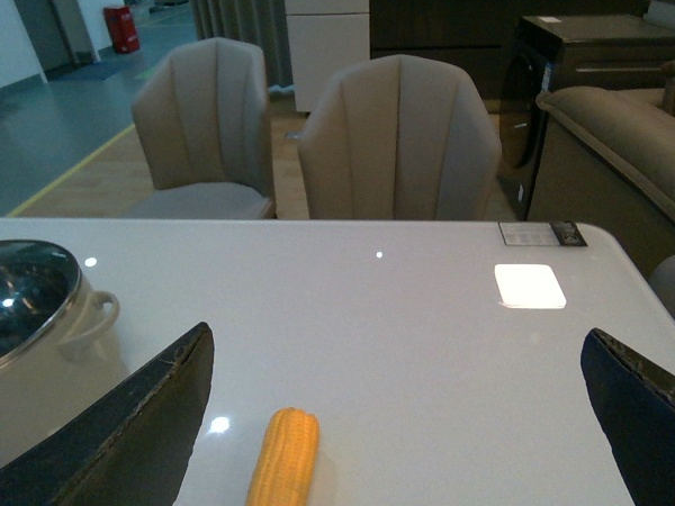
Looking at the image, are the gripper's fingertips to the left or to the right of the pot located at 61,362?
right
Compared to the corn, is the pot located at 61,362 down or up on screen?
up
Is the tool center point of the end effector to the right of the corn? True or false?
true
